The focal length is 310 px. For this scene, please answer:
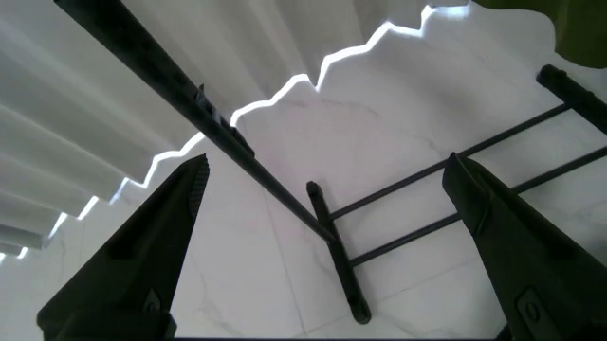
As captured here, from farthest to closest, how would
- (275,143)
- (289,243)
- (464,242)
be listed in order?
(275,143)
(289,243)
(464,242)

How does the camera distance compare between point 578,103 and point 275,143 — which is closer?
point 578,103

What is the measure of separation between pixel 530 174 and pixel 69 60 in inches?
49.05

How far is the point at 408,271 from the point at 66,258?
1255mm

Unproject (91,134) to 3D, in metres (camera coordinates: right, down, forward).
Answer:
(-0.719, -0.122, 1.048)

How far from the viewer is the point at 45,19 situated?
75.9 centimetres

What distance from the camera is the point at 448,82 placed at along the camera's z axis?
94.3 centimetres

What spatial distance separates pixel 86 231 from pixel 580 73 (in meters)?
1.72

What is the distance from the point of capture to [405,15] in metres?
1.08

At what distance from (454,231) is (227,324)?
640mm

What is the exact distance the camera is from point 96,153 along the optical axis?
1088 mm

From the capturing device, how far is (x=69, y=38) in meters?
0.81

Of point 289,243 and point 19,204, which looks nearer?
point 289,243

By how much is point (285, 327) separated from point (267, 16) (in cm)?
88.8

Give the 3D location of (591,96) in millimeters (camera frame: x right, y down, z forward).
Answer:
(706, -182, 748)

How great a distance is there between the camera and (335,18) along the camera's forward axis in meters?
1.02

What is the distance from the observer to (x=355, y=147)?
95.2cm

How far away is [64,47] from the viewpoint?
2.696 ft

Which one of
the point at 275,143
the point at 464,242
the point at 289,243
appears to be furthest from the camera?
the point at 275,143

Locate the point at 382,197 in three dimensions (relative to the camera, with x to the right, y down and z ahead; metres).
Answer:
(0.222, 0.073, 0.844)

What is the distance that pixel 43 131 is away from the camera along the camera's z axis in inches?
38.16

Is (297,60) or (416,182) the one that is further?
(297,60)

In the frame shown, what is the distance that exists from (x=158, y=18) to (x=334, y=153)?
2.080 ft
